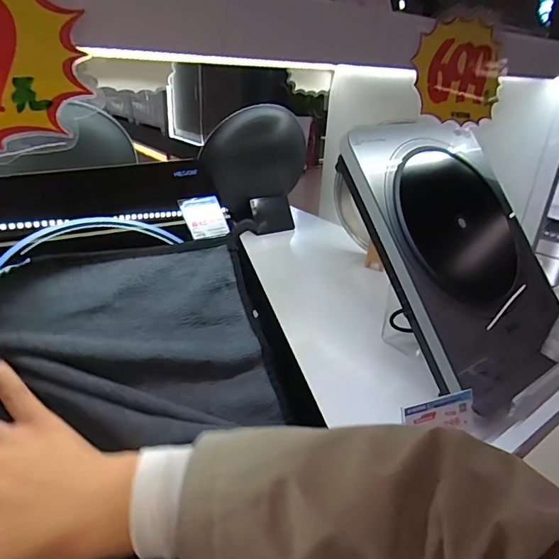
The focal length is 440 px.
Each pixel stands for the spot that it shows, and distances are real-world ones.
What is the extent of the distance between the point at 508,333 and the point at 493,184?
9.85 inches

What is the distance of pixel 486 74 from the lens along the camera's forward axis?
0.537 meters

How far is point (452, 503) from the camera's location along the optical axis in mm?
246

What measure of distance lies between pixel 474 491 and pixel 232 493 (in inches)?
5.58

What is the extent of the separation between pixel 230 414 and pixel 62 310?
16.0cm

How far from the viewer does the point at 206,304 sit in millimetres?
410

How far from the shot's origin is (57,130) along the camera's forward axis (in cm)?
27.3

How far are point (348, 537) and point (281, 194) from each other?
1.008 m

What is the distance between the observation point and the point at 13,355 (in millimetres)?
310

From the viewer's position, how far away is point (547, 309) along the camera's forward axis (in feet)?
2.150

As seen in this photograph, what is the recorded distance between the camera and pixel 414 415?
490 millimetres

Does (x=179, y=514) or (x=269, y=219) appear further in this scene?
(x=269, y=219)

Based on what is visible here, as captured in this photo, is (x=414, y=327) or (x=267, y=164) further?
(x=267, y=164)

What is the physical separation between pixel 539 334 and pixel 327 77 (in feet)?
2.580

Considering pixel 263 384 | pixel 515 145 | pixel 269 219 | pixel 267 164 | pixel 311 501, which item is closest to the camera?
pixel 311 501

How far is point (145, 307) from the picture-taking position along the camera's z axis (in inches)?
14.83

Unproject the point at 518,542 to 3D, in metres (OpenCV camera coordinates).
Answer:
(0.119, 0.131, 0.217)

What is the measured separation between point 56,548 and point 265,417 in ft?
0.607

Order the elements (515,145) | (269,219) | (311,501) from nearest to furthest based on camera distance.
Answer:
(311,501), (515,145), (269,219)

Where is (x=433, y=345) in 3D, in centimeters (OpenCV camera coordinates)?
(19.0, 8.1, 54.1)

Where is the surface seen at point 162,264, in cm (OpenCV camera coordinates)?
(-10.8, -1.4, 40.4)

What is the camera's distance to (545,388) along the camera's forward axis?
610 millimetres

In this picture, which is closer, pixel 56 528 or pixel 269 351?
pixel 56 528
